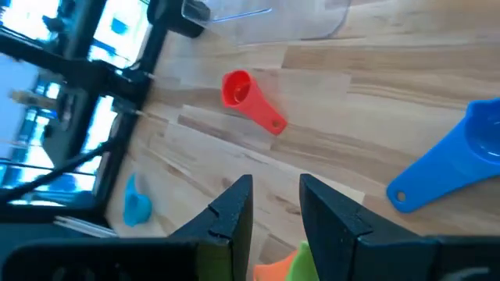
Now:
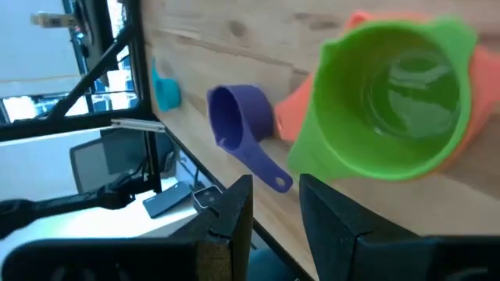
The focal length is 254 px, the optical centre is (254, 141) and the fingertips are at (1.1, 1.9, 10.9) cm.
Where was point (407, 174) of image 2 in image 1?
out of view
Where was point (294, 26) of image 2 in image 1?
[274, 204]
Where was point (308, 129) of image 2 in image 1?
out of view
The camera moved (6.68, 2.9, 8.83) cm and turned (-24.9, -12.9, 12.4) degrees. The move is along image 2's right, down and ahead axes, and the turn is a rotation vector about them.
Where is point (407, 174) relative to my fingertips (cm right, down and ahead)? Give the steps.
In image 1: out of view, so can't triangulate
Depth by eye ≈ 12.6 cm
Right of the camera = (x - centre x) * depth / focal length = (407 - 254) * 12.6 / 254 = 7.6 cm
Down from the camera = (y - centre y) * depth / focal length = (174 - 141) * 12.6 / 254 = 1.6 cm
From the fingertips = (right, down, depth) - fingertips = (7.6, 1.6, 12.6) - (1.1, 1.9, 10.9) = (6.5, -0.3, 1.7) cm
Between the fingers? no
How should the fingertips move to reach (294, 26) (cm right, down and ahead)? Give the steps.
In image 1: (274, 204)
Lens distortion: small
With the camera's turn undone = (274, 204) rotated by (24.9, 12.9, -12.4) degrees = (335, 80)
Disparity in y = 80 - 26 = 54 px
Pixels from centre = 80 - 141 = -61 px
Depth = (focal length * move down - pixels from centre * move ahead) / disparity = (254 * 2.9 - (-61) * 8.83) / 54 = (736.6 - (-538.63)) / 54 = 1275.23 / 54 = 23.6 cm
Right of the camera = (x - centre x) * depth / focal length = (294 - 254) * 23.6 / 254 = 3.7 cm
Down from the camera = (y - centre y) * depth / focal length = (26 - 141) * 23.6 / 254 = -10.7 cm
From the fingertips = (right, down, depth) - fingertips = (3.7, -10.7, 23.6) - (1.1, 1.9, 10.9) = (2.6, -12.6, 12.7) cm
Between the fingers? no
